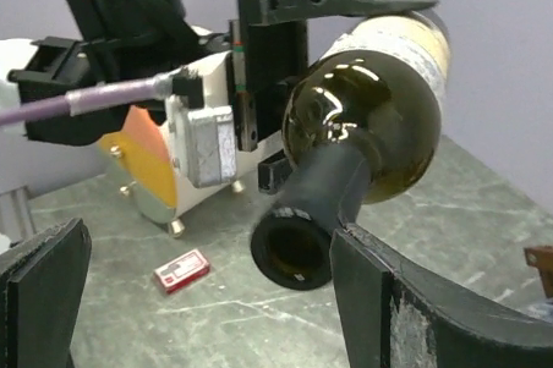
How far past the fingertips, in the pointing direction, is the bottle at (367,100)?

around 8.7 cm

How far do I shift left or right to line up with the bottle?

6.4 cm to the right

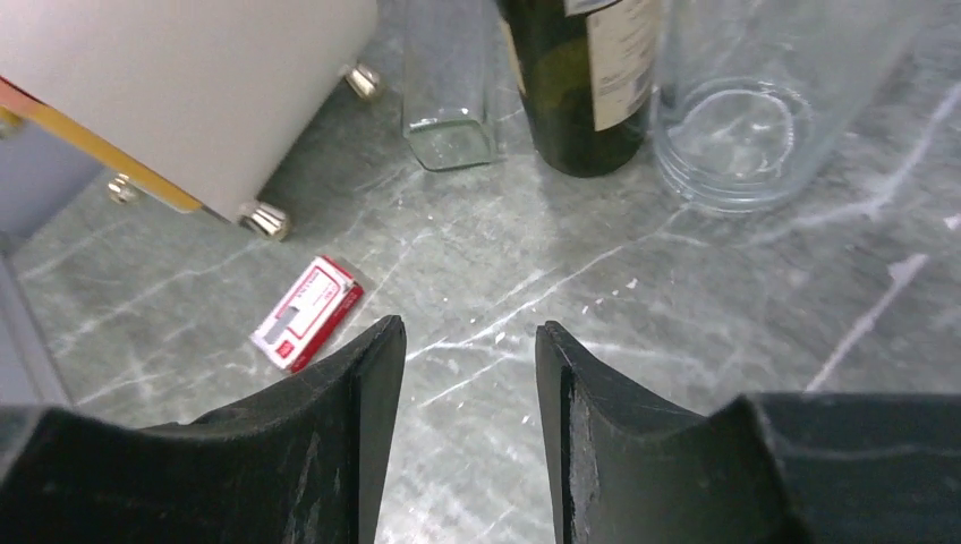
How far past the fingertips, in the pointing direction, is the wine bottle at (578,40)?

around 12.4 cm

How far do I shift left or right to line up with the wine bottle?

4.3 cm to the right

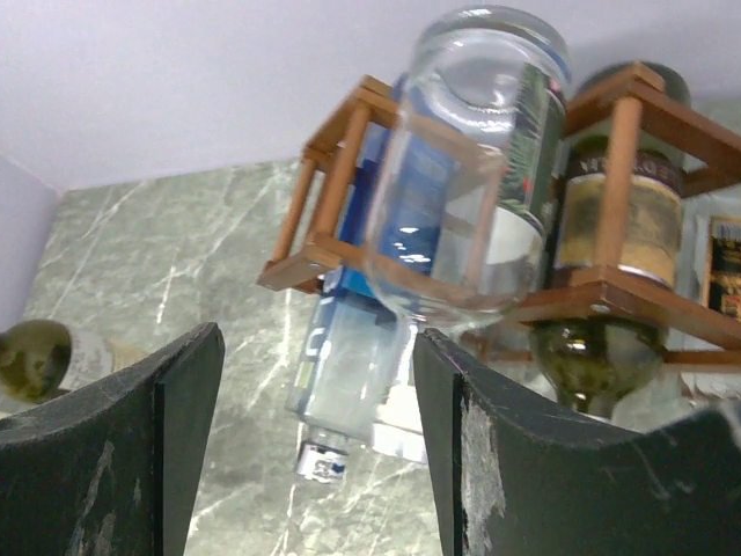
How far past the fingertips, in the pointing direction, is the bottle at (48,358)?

around 13.4 cm

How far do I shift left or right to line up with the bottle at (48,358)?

23.8 cm to the left

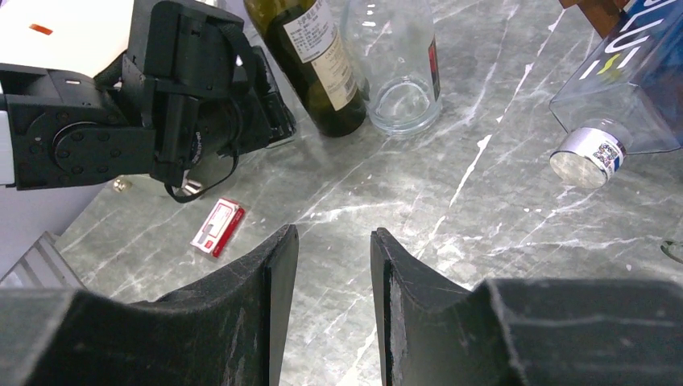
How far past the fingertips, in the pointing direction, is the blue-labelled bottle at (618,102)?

around 8.6 cm

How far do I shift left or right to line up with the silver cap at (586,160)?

14.4 cm to the right

